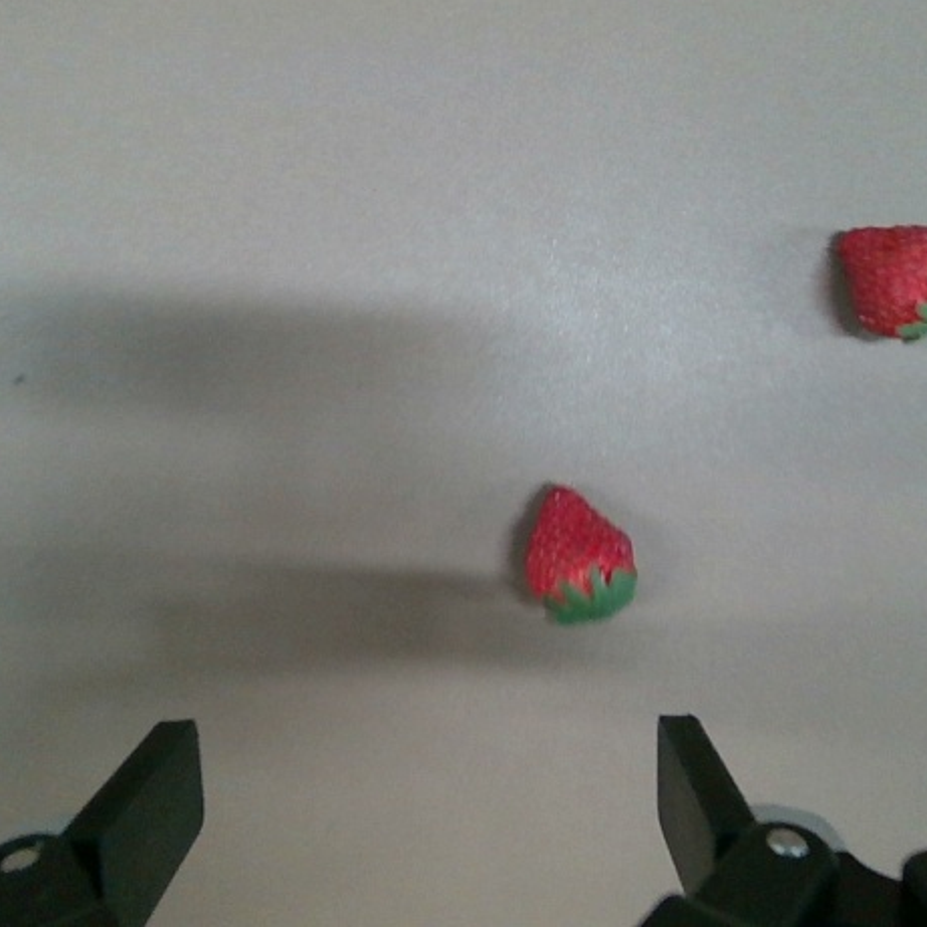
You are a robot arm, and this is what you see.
(1) the 3d offset from hand to the red strawberry at pixel (911,274) in hand frame
(Unit: m)
Solution: 0.124 meters to the right; 0.100 meters up; 0.049 meters forward
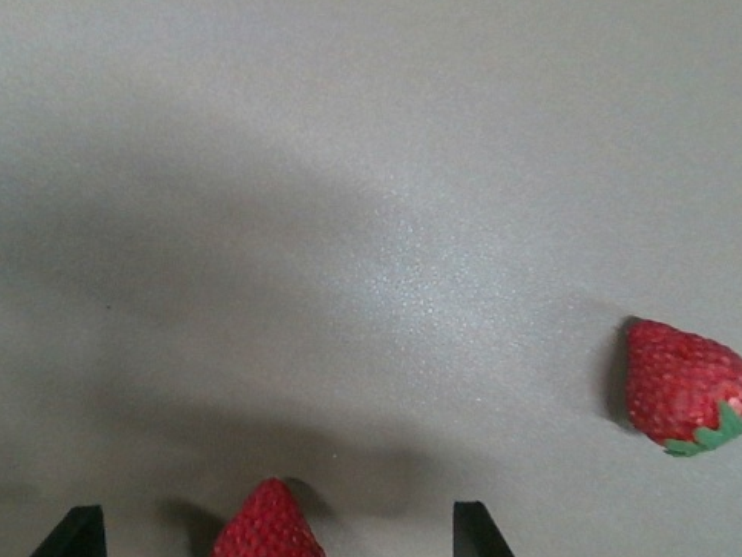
(2) the 3d offset from hand to the red strawberry at pixel (695,396) in hand frame
(Unit: m)
Solution: 0.103 meters to the right; 0.038 meters up; 0.016 meters back
